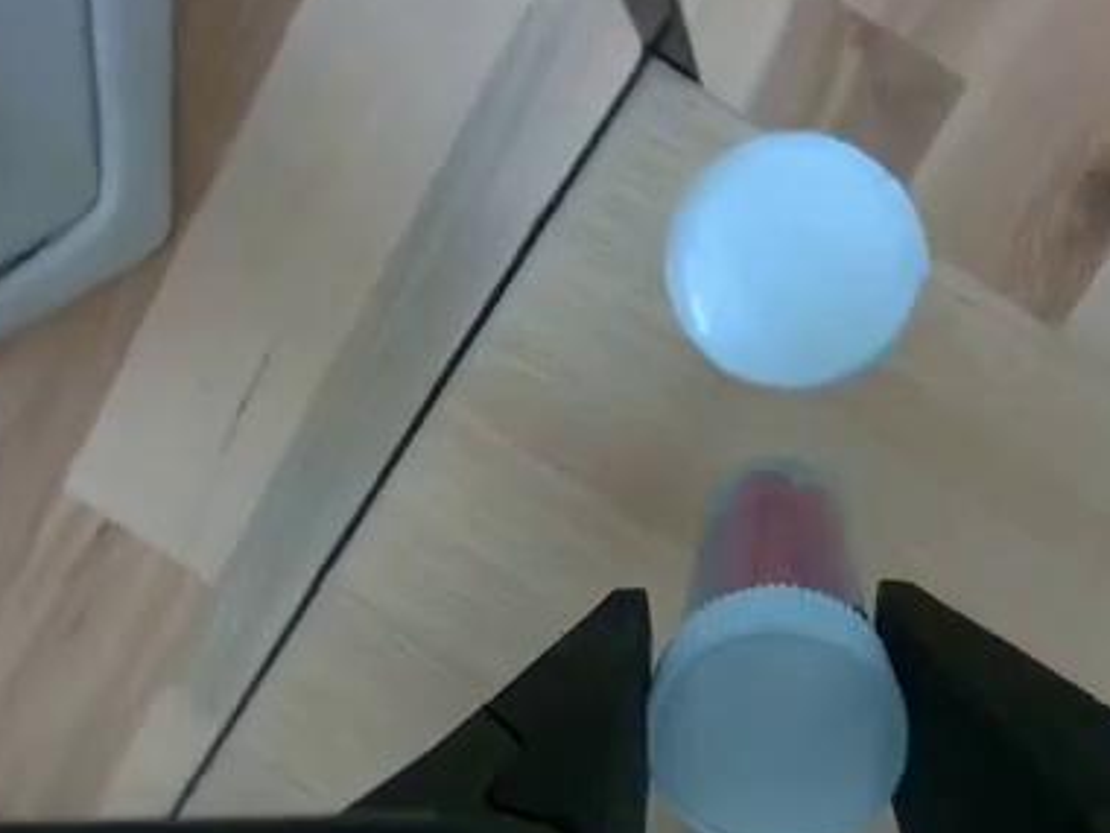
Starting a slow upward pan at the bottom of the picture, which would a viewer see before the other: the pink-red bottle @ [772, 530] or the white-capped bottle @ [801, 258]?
the pink-red bottle
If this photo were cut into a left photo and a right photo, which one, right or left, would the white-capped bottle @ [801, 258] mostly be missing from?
left
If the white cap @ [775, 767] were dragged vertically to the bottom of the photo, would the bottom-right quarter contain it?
yes
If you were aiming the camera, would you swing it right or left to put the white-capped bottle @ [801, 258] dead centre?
right
